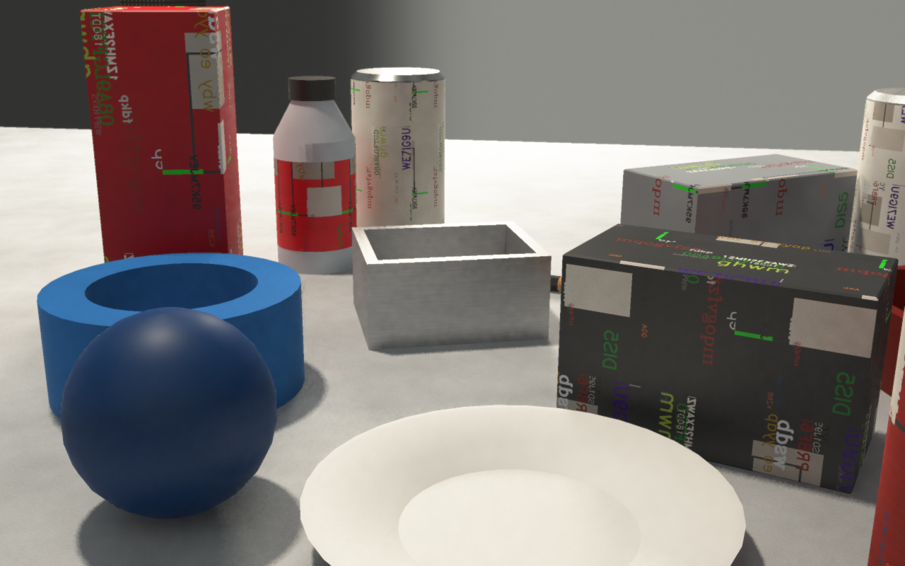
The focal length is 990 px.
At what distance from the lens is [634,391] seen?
39.9 centimetres

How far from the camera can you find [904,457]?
259 millimetres

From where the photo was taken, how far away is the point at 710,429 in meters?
0.39

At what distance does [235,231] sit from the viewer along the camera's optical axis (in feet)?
1.88

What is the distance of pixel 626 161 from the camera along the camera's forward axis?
1.06m

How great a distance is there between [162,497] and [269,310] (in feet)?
0.39

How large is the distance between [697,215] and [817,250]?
5.17 inches

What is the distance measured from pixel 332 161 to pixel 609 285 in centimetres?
28.0

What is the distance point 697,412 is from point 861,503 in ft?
0.22

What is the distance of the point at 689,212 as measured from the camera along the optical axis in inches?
21.24

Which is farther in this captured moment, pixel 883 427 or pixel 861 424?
pixel 883 427

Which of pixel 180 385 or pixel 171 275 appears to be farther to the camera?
pixel 171 275

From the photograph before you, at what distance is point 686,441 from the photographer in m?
0.39

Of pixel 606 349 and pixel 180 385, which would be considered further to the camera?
pixel 606 349

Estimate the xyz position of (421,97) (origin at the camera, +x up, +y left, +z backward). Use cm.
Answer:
(12.6, 2.1, -67.1)

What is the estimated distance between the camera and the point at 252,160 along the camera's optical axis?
105.3cm

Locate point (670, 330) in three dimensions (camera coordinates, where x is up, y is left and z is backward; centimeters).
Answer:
(-1.8, -8.5, -38.5)
